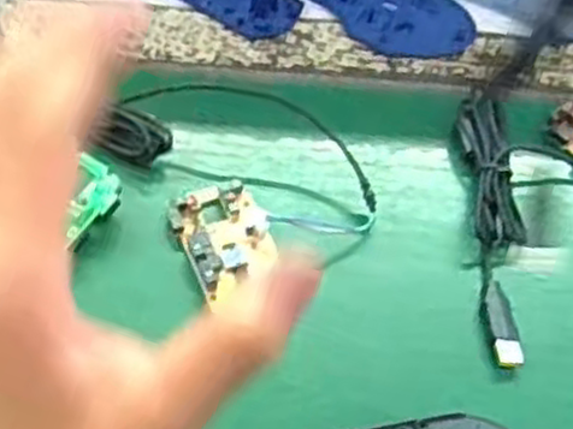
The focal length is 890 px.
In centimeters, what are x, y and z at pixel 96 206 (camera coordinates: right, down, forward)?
(-9.9, -0.3, 46.3)

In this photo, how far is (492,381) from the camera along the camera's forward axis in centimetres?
44.5

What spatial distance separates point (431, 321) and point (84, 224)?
186 mm

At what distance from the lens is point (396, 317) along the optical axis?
0.46 meters

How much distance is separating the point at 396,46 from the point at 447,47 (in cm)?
3.2

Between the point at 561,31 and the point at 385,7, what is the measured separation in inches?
4.53

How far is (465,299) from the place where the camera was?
1.549ft

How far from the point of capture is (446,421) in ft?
1.40

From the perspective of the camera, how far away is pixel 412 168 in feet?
1.72

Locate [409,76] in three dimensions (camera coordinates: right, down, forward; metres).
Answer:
(0.075, -0.083, 0.563)

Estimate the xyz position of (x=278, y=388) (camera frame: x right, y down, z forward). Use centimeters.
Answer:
(-0.4, 8.5, 42.7)

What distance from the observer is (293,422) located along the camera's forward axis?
0.42 metres

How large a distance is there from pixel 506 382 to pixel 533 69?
220 millimetres

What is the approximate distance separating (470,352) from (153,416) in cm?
26.0

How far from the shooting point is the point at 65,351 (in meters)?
0.22

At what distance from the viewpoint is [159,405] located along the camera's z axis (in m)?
0.23

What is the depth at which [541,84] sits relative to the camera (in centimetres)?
56.0
